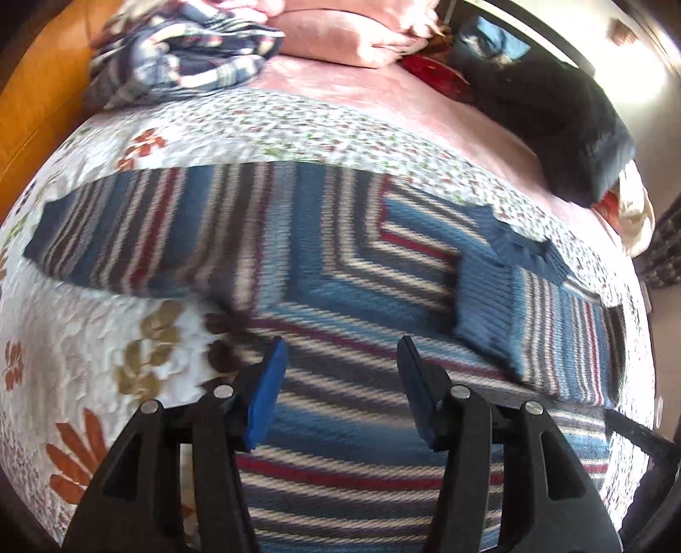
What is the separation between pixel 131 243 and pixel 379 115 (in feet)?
1.28

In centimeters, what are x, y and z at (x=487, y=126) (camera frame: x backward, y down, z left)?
(-48.5, -37.5, -35.6)

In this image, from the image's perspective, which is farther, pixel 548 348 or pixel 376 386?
pixel 548 348

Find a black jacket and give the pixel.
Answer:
(566, 123)

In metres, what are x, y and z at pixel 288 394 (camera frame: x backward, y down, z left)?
(-0.156, 0.074, 0.035)

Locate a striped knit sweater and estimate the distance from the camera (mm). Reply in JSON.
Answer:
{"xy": [340, 264], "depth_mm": 203}

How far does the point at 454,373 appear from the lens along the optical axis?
0.19 metres

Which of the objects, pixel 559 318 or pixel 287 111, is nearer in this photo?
pixel 559 318

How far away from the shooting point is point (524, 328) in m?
0.21

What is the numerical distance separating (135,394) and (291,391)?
0.411ft

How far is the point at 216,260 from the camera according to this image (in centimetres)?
17.8

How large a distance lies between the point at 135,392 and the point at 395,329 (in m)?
0.21

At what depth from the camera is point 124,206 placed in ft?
0.64

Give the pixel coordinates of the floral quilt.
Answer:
(106, 332)

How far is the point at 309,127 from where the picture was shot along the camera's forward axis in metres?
0.30

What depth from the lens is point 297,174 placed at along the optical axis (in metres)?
0.24

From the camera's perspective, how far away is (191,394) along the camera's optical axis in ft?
0.49

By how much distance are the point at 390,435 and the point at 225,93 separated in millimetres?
509

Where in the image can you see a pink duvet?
(353, 38)

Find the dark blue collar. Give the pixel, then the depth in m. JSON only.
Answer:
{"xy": [523, 251], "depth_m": 0.268}

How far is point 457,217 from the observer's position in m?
0.26

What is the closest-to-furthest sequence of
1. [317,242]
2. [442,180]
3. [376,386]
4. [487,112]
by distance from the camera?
1. [376,386]
2. [317,242]
3. [442,180]
4. [487,112]
